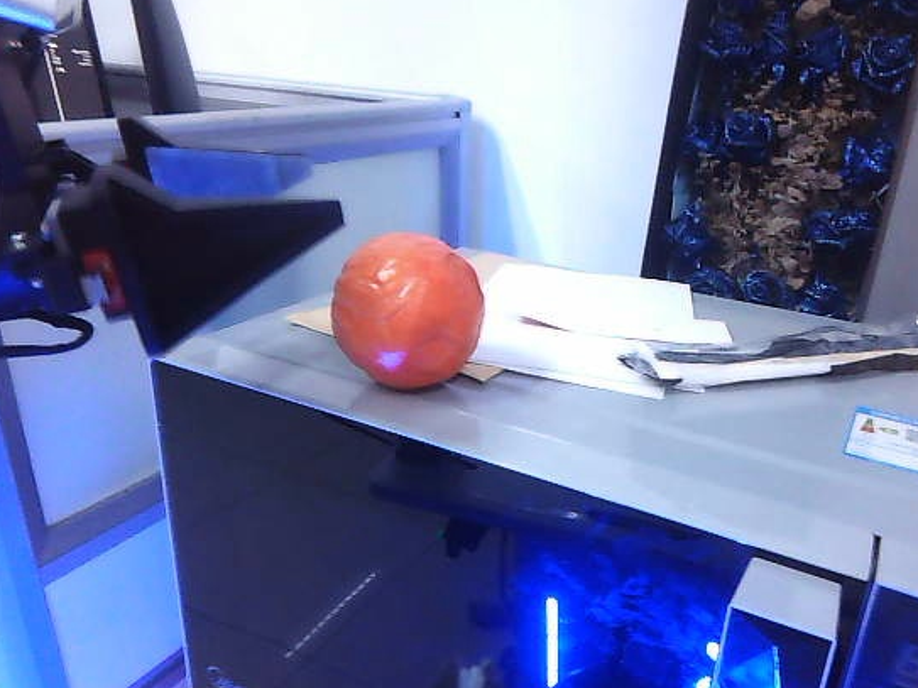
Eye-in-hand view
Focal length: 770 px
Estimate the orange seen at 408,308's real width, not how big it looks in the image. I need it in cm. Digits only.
7.4
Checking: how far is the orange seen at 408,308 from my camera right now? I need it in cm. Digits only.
35.5
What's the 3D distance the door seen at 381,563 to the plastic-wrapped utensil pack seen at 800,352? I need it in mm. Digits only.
266
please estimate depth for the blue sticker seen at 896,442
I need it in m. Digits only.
0.379
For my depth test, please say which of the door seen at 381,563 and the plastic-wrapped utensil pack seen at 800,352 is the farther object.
plastic-wrapped utensil pack
